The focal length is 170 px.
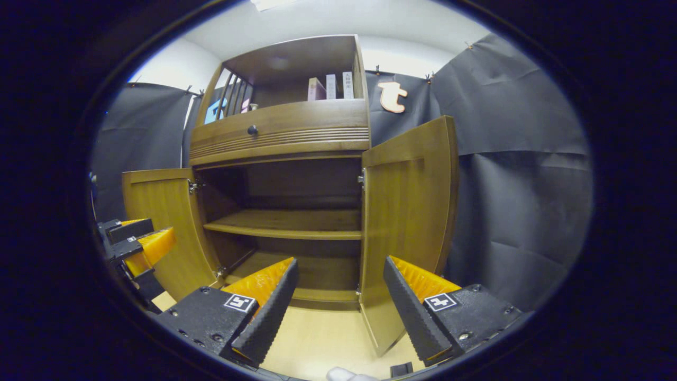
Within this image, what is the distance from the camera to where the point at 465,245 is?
28.24 inches

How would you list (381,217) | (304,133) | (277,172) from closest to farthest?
1. (381,217)
2. (304,133)
3. (277,172)

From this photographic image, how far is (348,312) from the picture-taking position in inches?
17.80

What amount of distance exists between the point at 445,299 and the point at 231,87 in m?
1.001

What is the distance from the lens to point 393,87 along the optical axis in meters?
0.880

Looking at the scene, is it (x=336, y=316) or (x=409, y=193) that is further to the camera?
(x=336, y=316)

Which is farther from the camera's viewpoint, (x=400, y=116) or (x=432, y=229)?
(x=400, y=116)

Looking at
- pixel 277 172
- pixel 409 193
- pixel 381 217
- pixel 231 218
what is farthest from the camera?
pixel 277 172

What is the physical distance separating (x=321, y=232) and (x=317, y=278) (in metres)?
0.323

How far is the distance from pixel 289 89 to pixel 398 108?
0.663 meters

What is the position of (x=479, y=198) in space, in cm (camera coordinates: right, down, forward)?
(70.6, 2.3, 63.6)

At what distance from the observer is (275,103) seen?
0.729 m

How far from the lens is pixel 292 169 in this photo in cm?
76.5

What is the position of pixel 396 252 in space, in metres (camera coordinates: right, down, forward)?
(0.070, 0.082, 0.190)

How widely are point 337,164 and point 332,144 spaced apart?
408 millimetres

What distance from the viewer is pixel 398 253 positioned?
18.3 centimetres

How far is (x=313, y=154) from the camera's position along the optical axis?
1.213 feet

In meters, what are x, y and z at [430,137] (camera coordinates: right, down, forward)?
(0.068, -0.048, 0.107)

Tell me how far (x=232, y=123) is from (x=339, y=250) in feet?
2.482

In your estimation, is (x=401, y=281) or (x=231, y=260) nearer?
(x=401, y=281)

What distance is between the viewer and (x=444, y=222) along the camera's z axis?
97mm

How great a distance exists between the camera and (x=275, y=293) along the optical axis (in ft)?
0.278

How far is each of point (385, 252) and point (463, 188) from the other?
32.29 inches
